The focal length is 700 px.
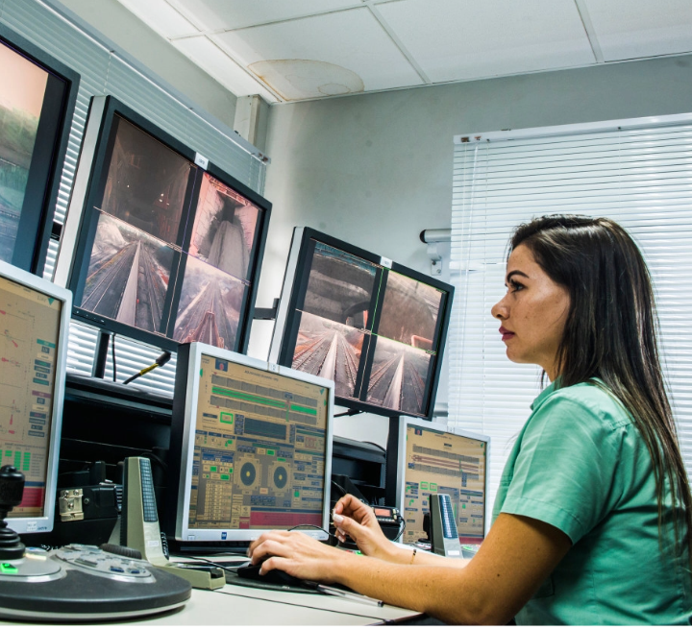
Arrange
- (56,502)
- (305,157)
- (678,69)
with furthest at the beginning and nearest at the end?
(305,157) > (678,69) > (56,502)

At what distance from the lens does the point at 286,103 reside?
3.82 metres

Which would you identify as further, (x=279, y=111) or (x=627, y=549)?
(x=279, y=111)

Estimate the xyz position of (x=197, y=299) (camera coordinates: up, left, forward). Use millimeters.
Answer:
(40, 379, 1787)

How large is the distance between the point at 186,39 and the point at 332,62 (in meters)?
0.69

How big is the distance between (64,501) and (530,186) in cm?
255

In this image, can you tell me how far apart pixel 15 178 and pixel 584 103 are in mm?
2611

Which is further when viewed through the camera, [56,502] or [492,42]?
[492,42]

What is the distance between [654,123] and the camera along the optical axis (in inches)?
117

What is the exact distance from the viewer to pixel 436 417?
3129 mm

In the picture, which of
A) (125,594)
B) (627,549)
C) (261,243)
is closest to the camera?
(125,594)

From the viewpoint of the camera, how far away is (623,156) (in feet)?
9.91

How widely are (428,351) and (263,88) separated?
1948mm

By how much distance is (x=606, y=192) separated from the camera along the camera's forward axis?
3.02m

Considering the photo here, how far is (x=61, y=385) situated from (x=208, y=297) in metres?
0.76

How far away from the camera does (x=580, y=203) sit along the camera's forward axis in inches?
120

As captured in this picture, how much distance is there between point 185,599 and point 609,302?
2.43ft

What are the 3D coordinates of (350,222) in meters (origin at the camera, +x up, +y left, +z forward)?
(0.47, -0.02, 3.51)

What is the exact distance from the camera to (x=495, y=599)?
2.89ft

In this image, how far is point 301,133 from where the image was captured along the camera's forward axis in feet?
12.3

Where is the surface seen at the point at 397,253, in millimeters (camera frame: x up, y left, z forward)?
(298, -247, 3373)

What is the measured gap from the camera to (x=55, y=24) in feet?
8.70
